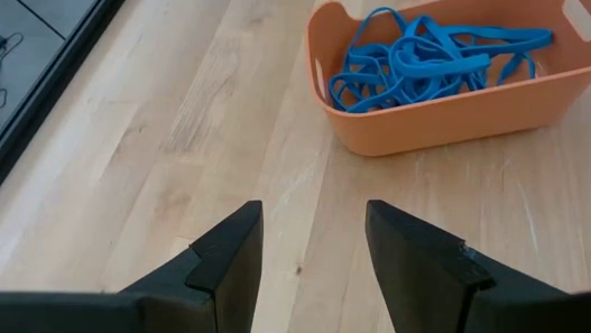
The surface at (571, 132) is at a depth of 21.8 cm.
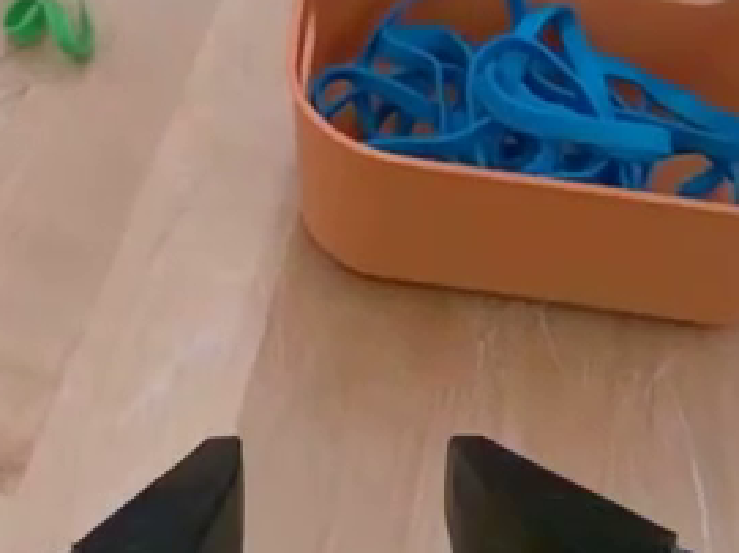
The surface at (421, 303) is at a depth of 25.0 cm.
